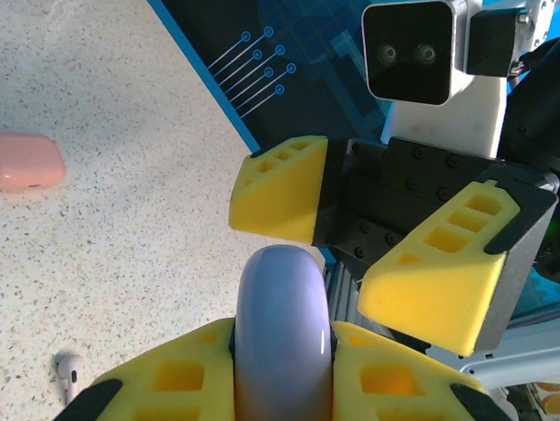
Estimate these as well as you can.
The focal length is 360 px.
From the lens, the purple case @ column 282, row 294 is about 7.2 centimeters away.
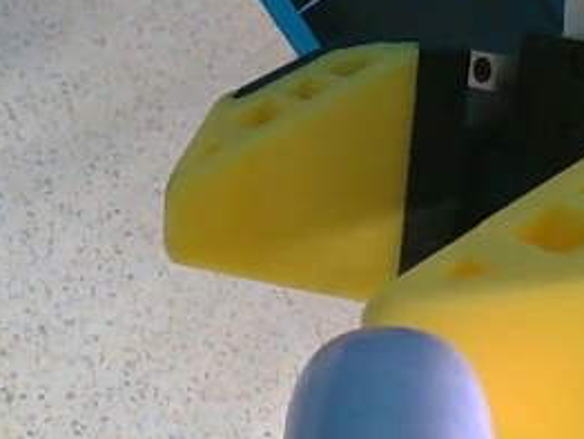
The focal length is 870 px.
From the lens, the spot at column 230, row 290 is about 46.0 centimeters away.
